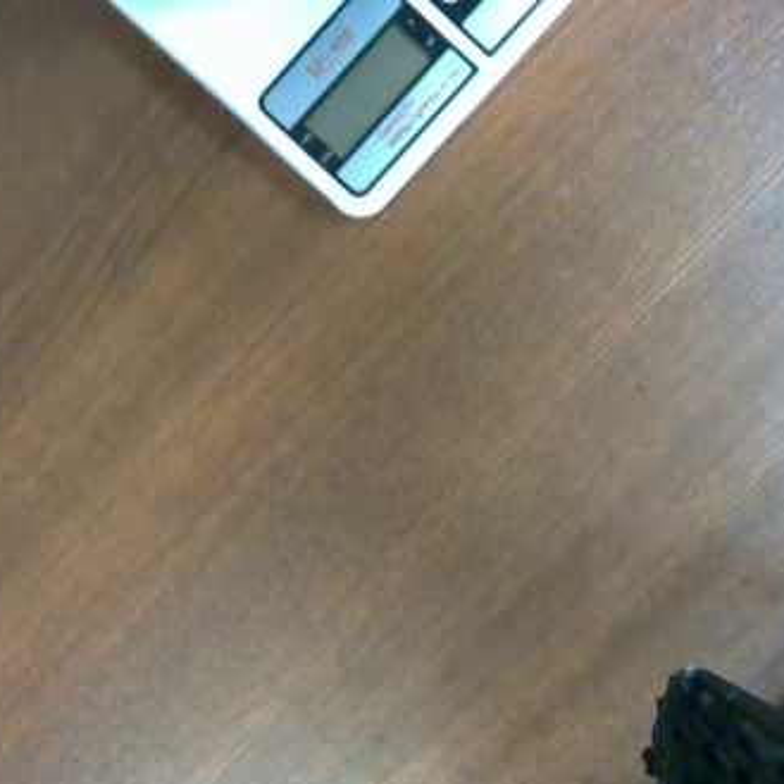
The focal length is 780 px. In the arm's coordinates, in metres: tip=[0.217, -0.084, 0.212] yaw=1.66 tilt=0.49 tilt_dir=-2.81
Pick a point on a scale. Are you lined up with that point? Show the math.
Scale: pixel (351, 79)
Where the gripper would land: (372, 521)
Error right in the image ≈ -0.009 m
Error up in the image ≈ 0.171 m
Image right, in the arm's axes = (cos(yaw), sin(yaw)) = (cos(1.66), sin(1.66)) = (-0.089, 0.996)
Image up, in the arm's axes = (-sin(yaw), cos(yaw)) = (-0.996, -0.089)
Move = error right · image right + error up · image up = -0.009 · (-0.089, 0.996) + 0.171 · (-0.996, -0.089) = (-0.170, -0.024) m
Target = tip + move = (0.217, -0.084) + (-0.170, -0.024) = (0.047, -0.108) m
Distance to move = √((-0.170)² + (-0.024)²) = 0.172 m
Lined up (within 0.02 m)? 0.172 ≥ 0.02, so no
